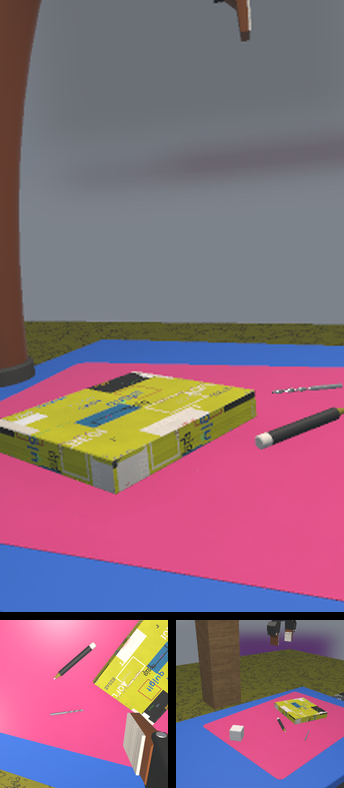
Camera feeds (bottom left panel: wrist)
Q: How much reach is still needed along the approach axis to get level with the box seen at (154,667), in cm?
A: 27.8 cm
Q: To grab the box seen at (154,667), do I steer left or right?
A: Right
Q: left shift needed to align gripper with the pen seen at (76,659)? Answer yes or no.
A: No
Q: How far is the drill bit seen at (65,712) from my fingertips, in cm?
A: 32.0 cm
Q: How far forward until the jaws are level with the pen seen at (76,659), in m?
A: 0.293 m
